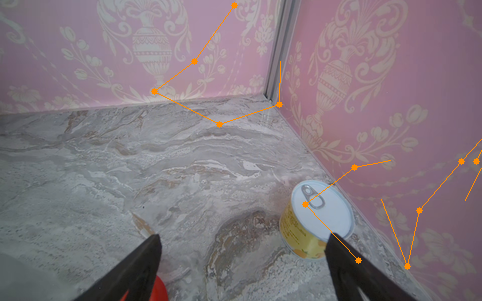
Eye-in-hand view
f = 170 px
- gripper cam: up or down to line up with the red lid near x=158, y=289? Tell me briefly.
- That's a move down.
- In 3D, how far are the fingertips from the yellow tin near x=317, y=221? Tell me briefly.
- Estimated at 13.3cm.
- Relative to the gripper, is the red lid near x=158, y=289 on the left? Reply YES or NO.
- YES
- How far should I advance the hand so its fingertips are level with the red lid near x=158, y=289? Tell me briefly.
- 3.0cm forward.
